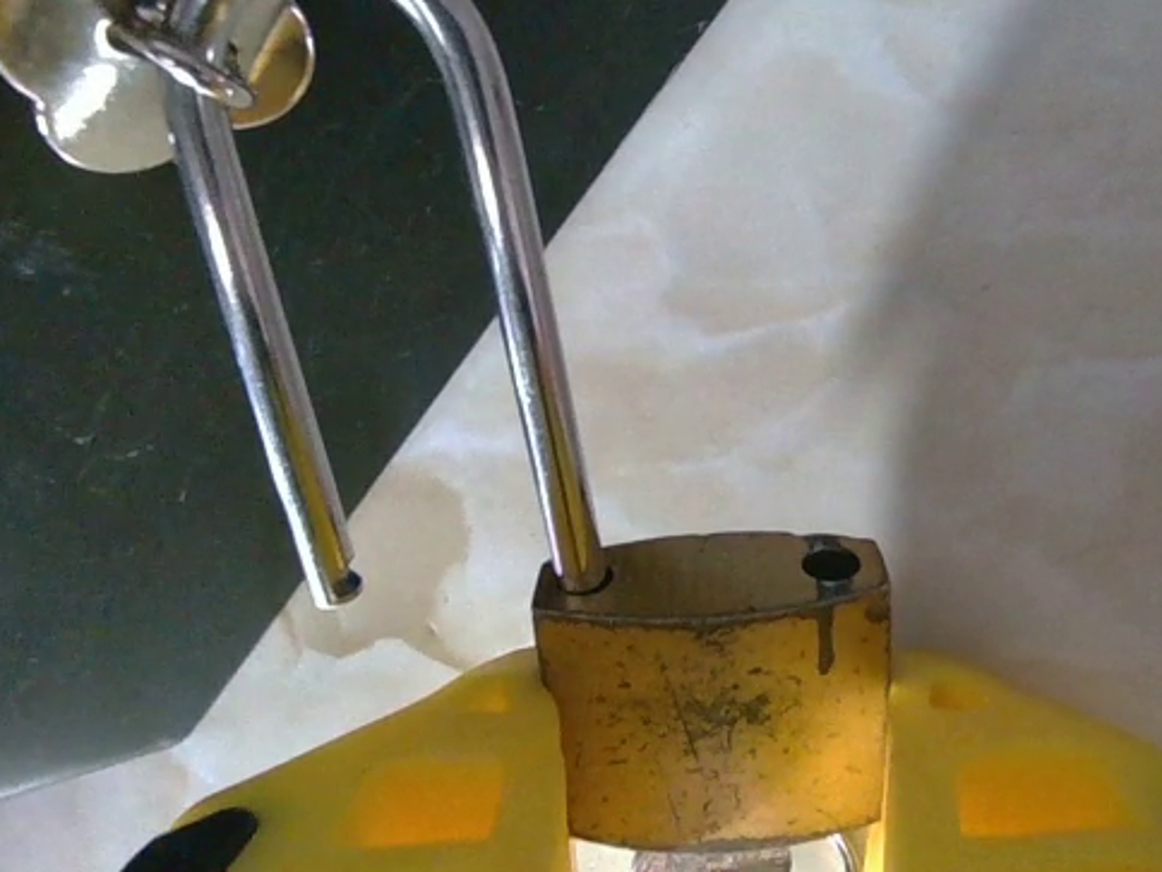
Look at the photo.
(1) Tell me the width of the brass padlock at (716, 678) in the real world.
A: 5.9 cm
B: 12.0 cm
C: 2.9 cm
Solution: C
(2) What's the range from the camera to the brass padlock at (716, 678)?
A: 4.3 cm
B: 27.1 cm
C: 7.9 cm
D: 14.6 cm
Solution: C
